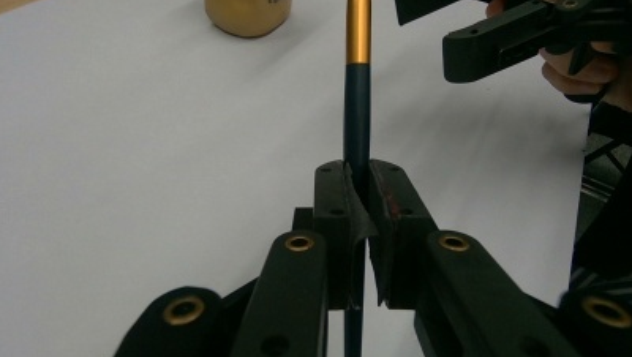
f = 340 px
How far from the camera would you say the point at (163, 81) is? 10.9 inches
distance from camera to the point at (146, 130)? 9.6 inches
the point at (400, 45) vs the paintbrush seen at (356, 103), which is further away the point at (400, 45)
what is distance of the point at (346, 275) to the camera 3.0 inches
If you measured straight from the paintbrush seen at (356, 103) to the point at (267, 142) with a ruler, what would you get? 6.4 inches
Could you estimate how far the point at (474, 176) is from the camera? 9.4 inches
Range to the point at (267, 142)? 9.6 inches
